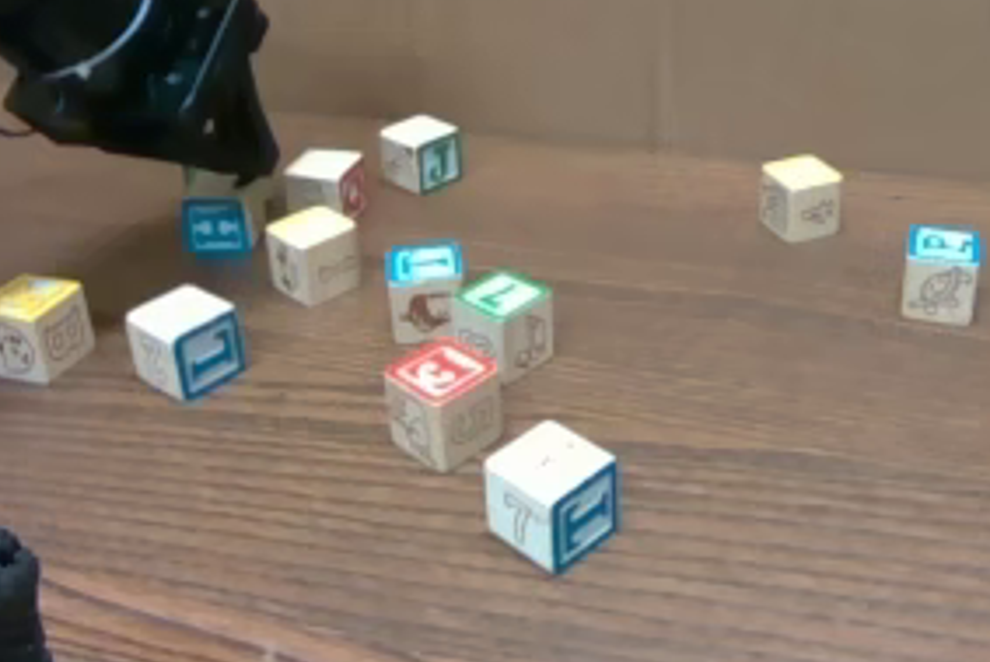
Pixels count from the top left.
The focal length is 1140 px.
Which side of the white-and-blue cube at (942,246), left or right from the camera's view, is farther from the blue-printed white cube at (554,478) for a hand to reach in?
right
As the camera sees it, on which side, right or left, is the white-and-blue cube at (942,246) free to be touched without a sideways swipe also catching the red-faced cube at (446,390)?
right
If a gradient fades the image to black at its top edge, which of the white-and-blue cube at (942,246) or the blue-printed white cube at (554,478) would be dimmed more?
the white-and-blue cube
